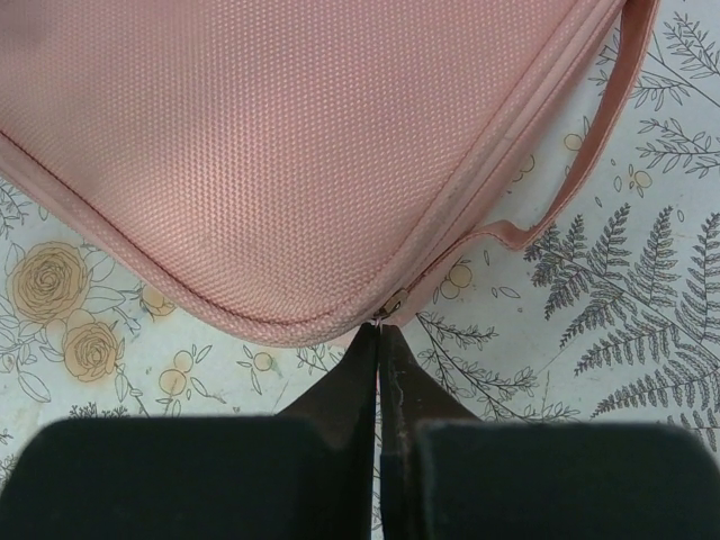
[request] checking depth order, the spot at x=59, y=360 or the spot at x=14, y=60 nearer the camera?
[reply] spot at x=14, y=60
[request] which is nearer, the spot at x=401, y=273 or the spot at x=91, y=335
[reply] spot at x=401, y=273
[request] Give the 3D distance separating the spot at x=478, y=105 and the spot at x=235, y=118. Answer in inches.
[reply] 2.4
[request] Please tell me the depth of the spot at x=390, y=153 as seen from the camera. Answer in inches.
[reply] 4.6
